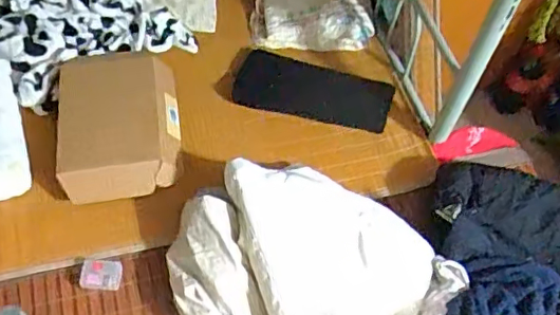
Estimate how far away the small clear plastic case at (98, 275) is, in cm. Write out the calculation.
Edges: (79, 275), (122, 275)
Actual size ≈ 9.7 cm
Apparent size = 122 - 79 = 43 px
Focal length ≈ 600 px
Distance from the camera = focal length × actual size / apparent size = 600 × 9.7 / 43 = 135.3 cm
